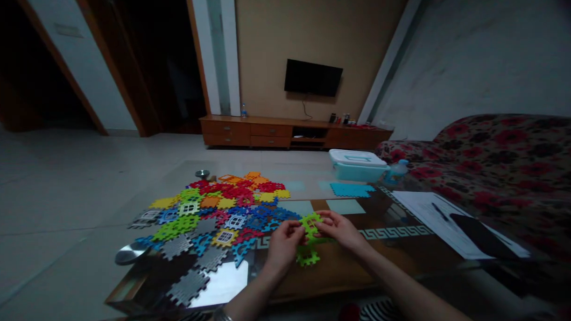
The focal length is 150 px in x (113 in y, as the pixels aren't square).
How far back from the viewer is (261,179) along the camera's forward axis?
0.626m

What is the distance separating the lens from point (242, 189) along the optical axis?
21.69 inches

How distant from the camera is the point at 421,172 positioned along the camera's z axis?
0.972m

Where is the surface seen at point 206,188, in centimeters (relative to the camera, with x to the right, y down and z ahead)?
(-28.3, 13.2, 55.9)

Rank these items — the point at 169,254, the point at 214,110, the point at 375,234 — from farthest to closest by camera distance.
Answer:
the point at 214,110, the point at 375,234, the point at 169,254

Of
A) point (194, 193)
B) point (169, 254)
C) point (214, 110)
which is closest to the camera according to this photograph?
point (169, 254)

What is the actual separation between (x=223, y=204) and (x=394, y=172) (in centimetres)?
70.7

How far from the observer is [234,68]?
5.388ft

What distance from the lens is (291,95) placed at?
6.320 ft

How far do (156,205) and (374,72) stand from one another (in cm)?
288.6

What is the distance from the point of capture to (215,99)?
1.845 meters

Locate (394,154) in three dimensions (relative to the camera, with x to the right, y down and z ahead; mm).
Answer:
(889, -61, 1139)

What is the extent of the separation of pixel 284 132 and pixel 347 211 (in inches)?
62.35

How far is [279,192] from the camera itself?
565mm

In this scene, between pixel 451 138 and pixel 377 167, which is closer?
pixel 377 167

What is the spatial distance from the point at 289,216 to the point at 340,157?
0.428 metres

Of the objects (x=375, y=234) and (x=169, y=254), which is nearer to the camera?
(x=169, y=254)

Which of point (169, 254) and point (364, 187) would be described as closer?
point (169, 254)

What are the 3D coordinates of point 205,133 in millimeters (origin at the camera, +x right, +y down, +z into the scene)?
(-913, -417, 1755)

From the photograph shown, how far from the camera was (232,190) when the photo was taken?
0.541 m

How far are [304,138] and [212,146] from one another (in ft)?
4.045

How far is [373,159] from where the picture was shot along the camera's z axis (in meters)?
0.699

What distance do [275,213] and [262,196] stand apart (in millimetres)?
95
